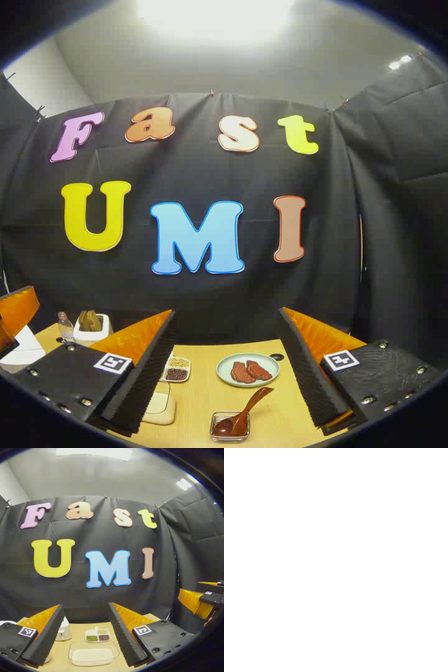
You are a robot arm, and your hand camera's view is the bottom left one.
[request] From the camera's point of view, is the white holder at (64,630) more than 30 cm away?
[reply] Yes
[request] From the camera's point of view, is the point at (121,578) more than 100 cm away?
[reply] No
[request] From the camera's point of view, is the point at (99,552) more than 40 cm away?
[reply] Yes
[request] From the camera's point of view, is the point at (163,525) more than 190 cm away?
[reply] No
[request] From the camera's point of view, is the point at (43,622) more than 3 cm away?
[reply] Yes
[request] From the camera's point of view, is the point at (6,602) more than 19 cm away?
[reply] Yes
